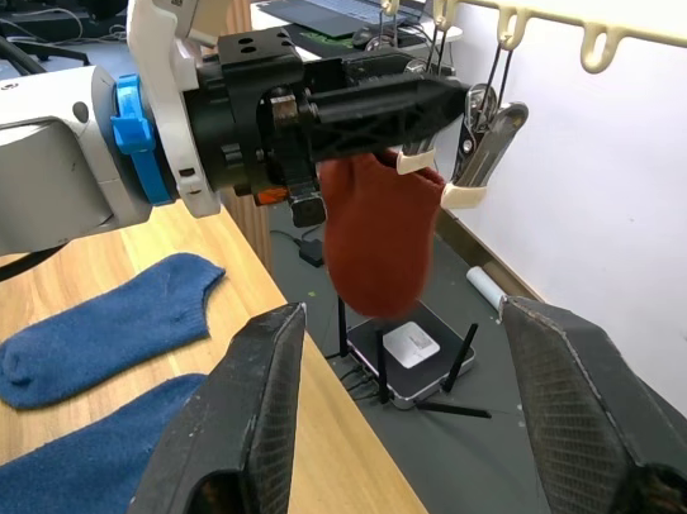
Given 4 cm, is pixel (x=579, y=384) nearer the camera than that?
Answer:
no
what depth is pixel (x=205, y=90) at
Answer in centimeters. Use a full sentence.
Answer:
Seen from the camera, pixel (x=205, y=90) lies at a depth of 18.2 cm.
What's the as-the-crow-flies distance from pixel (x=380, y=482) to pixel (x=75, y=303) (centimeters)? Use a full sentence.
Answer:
The 3D distance between pixel (x=380, y=482) and pixel (x=75, y=303) comes to 29.7 cm.
